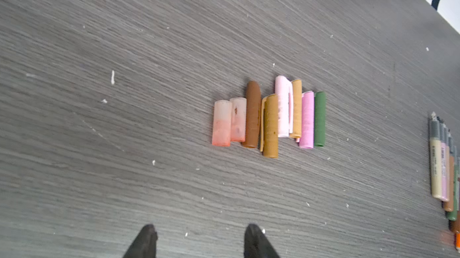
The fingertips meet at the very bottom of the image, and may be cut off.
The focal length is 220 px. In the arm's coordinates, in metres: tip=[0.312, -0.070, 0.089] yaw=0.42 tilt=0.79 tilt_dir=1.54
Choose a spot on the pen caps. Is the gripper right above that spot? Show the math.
Pen caps: at (268, 115)
Spot straight below the gripper: (152, 209)
Error right in the image ≈ 0.105 m
Error up in the image ≈ 0.075 m
Image right, in the arm's axes = (cos(yaw), sin(yaw)) = (cos(0.42), sin(0.42)) = (0.913, 0.408)
Image up, in the arm's axes = (-sin(yaw), cos(yaw)) = (-0.408, 0.913)
Move = error right * image right + error up * image up = 0.105 * (0.913, 0.408) + 0.075 * (-0.408, 0.913) = (0.065, 0.111) m
Target = tip + move = (0.312, -0.070) + (0.065, 0.111) = (0.377, 0.041) m
Distance to move = sqrt(0.065^2 + 0.111^2) = 0.129 m
Lined up (within 0.02 m)? 0.129 >= 0.02, so no
